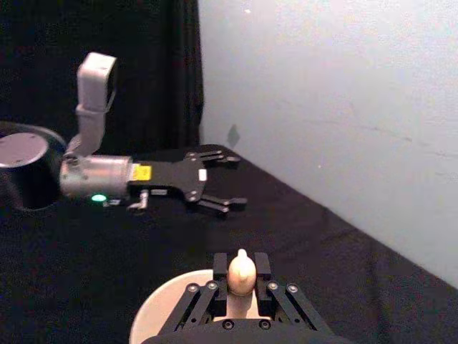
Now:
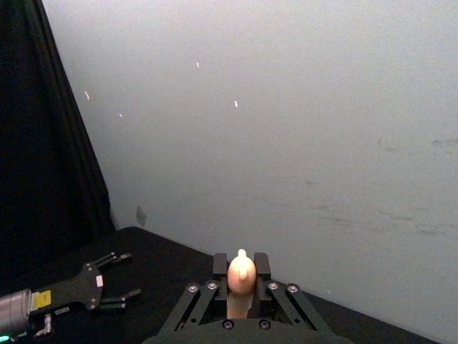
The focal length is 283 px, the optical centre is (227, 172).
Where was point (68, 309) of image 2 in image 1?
[165, 192]
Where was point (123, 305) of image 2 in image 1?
[225, 210]
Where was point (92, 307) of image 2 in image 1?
[192, 199]
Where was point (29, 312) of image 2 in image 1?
[128, 180]
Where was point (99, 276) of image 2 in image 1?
[203, 170]
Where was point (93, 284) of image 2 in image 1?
[195, 176]
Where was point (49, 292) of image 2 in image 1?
[149, 168]
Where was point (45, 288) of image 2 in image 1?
[147, 163]
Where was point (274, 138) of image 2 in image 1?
out of view
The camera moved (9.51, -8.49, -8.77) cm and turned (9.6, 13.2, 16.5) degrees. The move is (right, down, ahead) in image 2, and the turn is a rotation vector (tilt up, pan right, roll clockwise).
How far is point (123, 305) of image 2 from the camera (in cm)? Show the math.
Match in image 1: (225, 210)
Lens distortion: small
Without the rotation = (225, 210) rotated by (-9.6, -13.2, -16.5) degrees = (177, 270)
Shift in x = 177 − 123 = 54 px
Pixels from centre = 177 − 227 = -50 px
Depth = (focal length × move right − pixels from centre × move ahead) ÷ shift = (283 × 9.51 − (-50) × (-8.77)) ÷ 54 = (2691.33 − 438.5) ÷ 54 = 2252.83 ÷ 54 = 41.7 cm
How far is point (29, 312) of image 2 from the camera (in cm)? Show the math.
Match in image 1: (128, 180)
Lens distortion: small
Without the rotation = (128, 180) rotated by (-9.6, -13.2, -16.5) degrees = (58, 274)
Shift in y = 274 − 312 = -38 px
Pixels from centre = 274 − 172 = 102 px
Depth = (focal length × move down − pixels from centre × move ahead) ÷ shift = (283 × (-8.49) − 102 × (-8.77)) ÷ (-38) = (-2402.67 − (-894.54)) ÷ (-38) = -1508.13 ÷ (-38) = 39.7 cm
